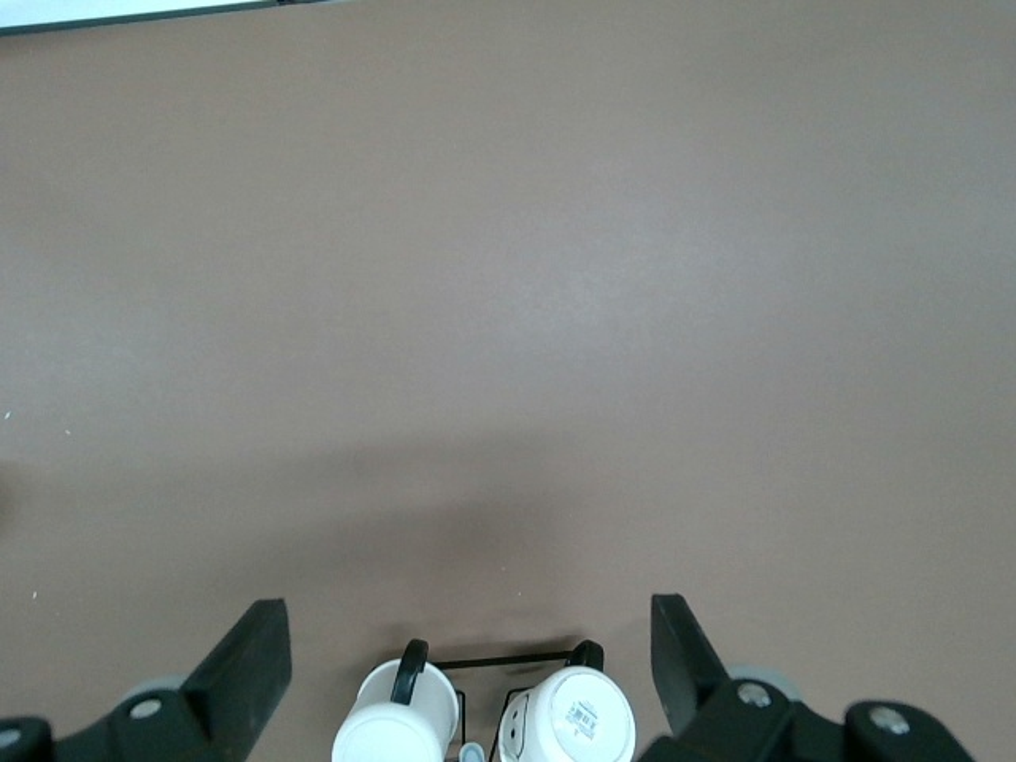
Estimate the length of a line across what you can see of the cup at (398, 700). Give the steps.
Real size ~ 9.4 cm
Endpoints: (356, 700), (457, 700)
Size in the image = 457 - 356 = 101 px
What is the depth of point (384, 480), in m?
0.615
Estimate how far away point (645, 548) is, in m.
0.613
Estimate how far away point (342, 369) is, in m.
0.608
